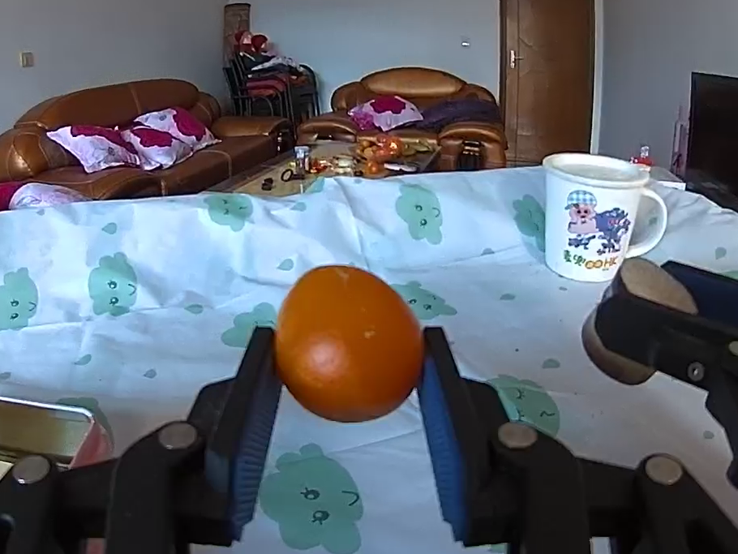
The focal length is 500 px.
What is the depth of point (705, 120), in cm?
160.2
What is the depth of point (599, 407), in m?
0.24
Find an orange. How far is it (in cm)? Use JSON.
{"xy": [350, 348], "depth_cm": 10.0}
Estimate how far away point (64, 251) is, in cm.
37.7
